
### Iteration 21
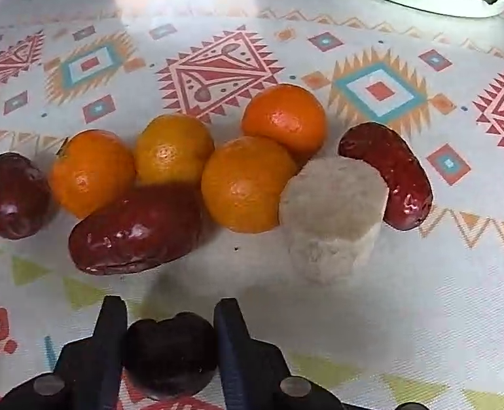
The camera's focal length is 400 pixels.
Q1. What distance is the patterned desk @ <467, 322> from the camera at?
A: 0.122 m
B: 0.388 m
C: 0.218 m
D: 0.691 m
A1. A: 0.122 m

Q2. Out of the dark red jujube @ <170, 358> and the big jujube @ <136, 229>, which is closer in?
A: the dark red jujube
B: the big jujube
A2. A: the dark red jujube

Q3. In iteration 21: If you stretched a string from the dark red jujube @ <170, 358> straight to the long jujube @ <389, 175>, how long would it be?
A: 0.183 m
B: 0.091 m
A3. B: 0.091 m

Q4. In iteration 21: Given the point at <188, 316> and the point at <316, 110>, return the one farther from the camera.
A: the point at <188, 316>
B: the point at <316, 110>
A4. B: the point at <316, 110>


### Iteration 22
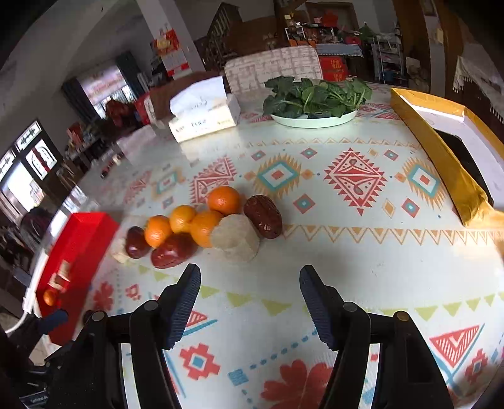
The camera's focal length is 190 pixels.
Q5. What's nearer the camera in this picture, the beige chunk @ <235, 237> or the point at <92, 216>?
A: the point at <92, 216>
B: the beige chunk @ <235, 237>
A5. B: the beige chunk @ <235, 237>

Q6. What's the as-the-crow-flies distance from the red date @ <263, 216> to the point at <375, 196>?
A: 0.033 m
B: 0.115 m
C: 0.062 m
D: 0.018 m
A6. B: 0.115 m


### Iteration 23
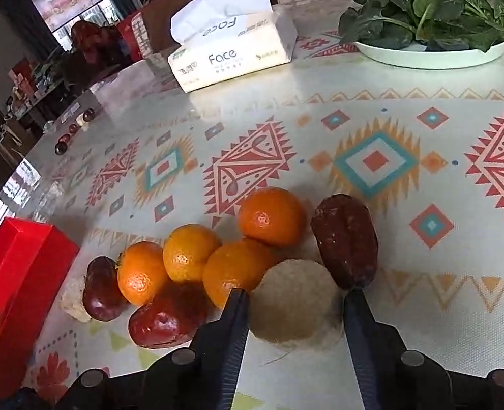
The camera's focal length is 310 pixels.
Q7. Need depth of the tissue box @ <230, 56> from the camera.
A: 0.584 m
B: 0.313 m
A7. B: 0.313 m


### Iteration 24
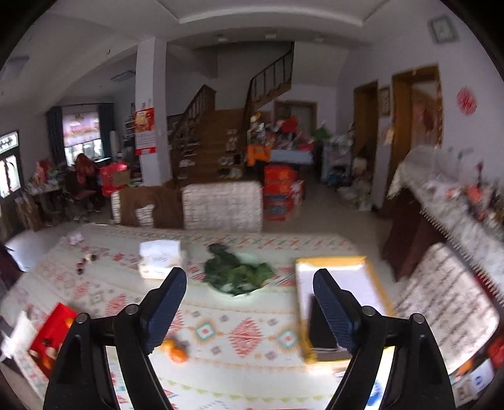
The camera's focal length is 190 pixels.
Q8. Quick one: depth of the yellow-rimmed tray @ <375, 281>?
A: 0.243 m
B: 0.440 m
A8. B: 0.440 m

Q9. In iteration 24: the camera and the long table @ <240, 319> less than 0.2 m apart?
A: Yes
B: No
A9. B: No

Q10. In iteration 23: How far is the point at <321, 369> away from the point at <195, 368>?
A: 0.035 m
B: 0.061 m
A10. B: 0.061 m

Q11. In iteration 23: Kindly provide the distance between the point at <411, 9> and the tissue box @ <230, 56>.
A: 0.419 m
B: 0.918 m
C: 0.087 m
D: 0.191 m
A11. D: 0.191 m

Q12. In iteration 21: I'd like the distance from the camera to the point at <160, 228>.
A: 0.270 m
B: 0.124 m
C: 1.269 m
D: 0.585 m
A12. B: 0.124 m

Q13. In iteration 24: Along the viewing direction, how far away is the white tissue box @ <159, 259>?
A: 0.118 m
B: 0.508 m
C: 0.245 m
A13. B: 0.508 m

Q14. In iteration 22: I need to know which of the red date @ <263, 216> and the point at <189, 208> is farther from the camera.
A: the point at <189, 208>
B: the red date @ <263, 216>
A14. A: the point at <189, 208>

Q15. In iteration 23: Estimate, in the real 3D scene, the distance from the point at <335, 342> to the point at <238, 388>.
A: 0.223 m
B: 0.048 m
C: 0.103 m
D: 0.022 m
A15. B: 0.048 m

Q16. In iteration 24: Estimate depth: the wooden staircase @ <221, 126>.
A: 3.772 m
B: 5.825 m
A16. A: 3.772 m

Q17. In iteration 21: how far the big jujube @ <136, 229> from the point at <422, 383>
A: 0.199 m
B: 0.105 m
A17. B: 0.105 m

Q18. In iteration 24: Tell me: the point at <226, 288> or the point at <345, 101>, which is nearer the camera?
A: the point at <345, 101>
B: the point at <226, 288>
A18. B: the point at <226, 288>

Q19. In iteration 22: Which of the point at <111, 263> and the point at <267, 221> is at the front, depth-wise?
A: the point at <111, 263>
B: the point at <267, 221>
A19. B: the point at <267, 221>

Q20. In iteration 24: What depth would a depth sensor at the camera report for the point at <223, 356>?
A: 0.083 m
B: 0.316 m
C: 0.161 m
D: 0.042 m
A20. B: 0.316 m

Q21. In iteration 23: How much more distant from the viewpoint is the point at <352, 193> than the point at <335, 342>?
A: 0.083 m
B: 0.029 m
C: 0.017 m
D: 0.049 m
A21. D: 0.049 m

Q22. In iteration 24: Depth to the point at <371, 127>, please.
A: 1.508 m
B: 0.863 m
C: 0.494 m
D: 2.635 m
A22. D: 2.635 m

